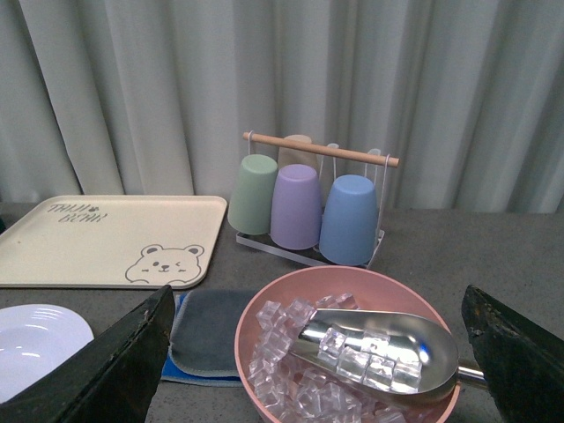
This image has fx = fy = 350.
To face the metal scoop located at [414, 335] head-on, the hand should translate 11.1 cm to the right and 18.2 cm down.
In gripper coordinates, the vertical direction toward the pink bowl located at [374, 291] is down.
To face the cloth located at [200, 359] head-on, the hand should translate 10.2 cm to the left and 27.1 cm down.
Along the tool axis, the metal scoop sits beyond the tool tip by 14.4 cm.
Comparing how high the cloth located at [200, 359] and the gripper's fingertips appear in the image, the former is lower.
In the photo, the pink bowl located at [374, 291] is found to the right of the gripper.
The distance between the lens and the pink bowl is 39.6 cm.
